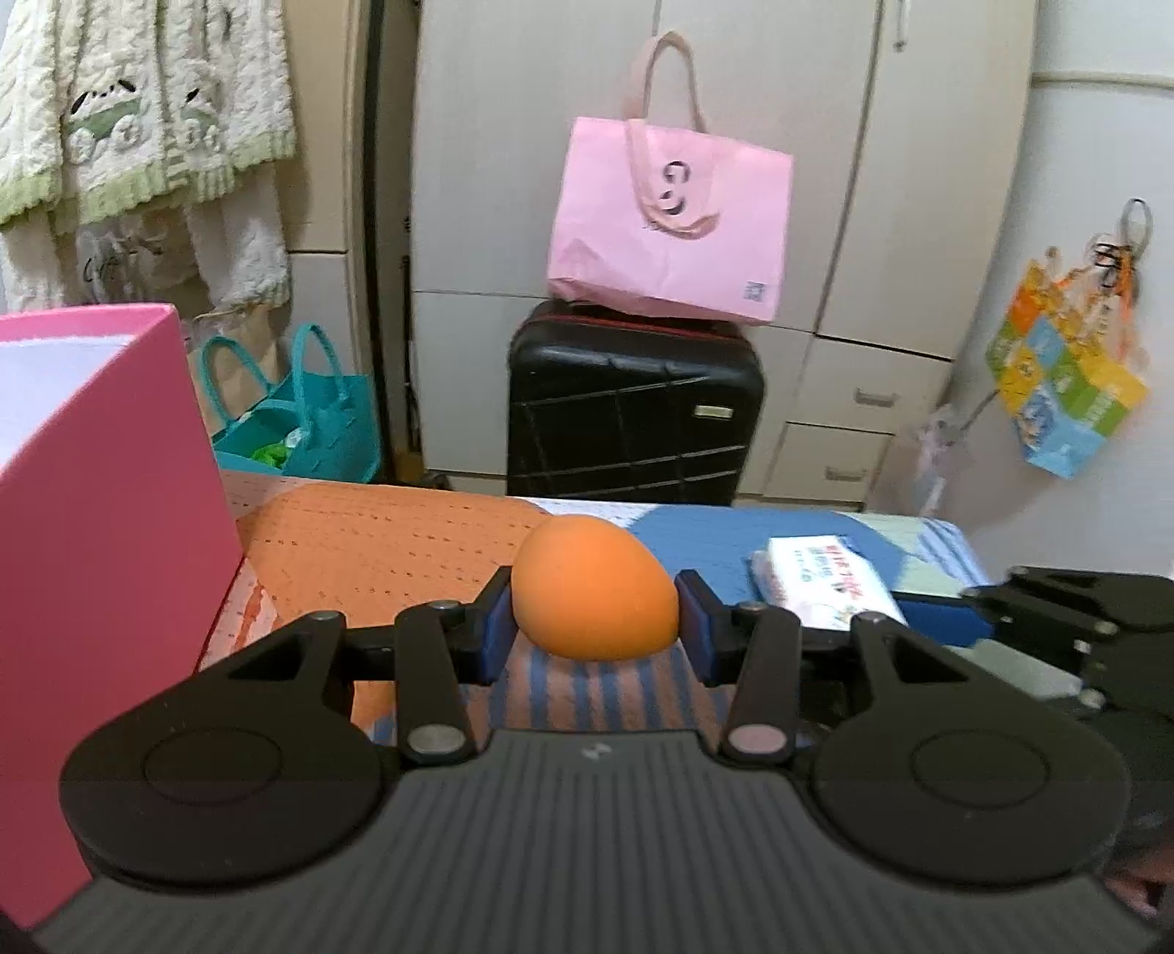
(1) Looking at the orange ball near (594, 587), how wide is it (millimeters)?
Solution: 42 mm.
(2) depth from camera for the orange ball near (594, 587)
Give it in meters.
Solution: 0.129 m.
